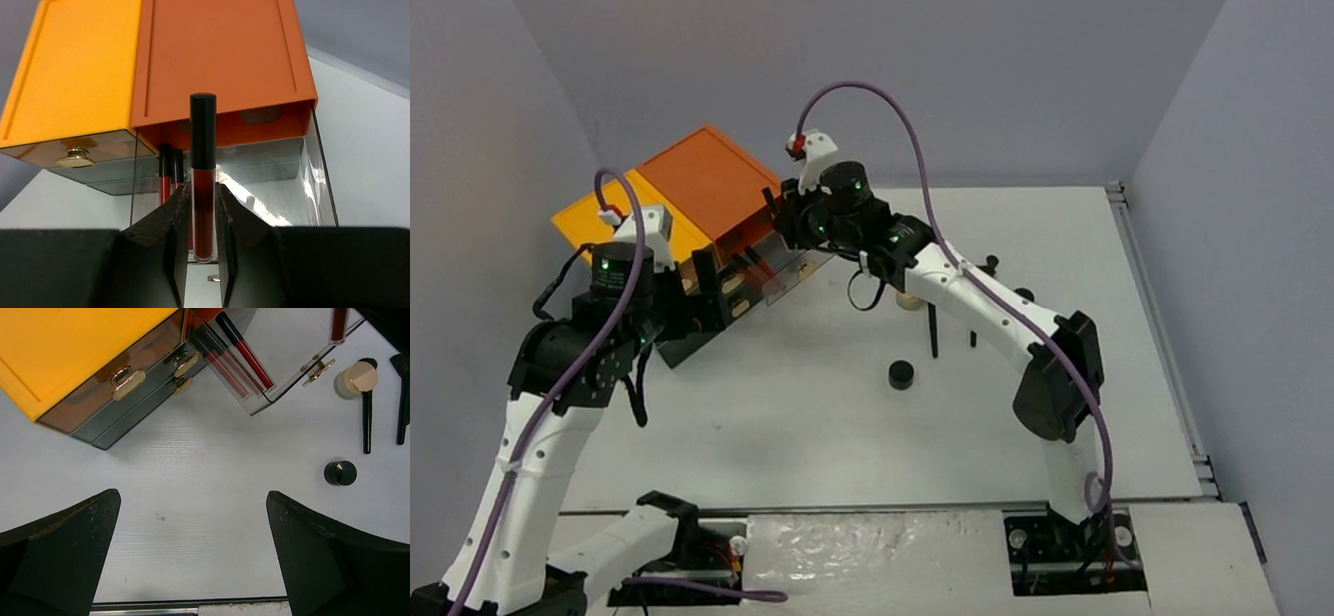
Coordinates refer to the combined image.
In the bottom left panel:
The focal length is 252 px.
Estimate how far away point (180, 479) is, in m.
0.437
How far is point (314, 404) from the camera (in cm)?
47.7
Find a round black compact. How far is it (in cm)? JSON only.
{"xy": [340, 473], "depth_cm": 43.9}
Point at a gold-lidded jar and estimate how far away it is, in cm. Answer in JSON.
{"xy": [356, 379], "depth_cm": 44.1}
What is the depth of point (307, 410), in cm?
47.4
